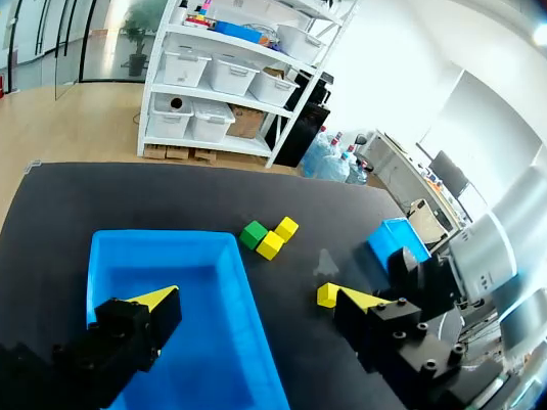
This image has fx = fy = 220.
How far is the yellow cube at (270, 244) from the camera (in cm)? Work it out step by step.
Actual size ≈ 4.1 cm
Opposite edges: (262, 256), (278, 235)
Size in the image = √((278 - 262)² + (256 - 235)²) = 26 px
Depth = focal length × actual size / size in the image = 220 × 4.1 / 26 = 34.7 cm
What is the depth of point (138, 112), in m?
1.732
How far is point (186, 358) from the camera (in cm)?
19.9
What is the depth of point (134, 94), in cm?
193.9
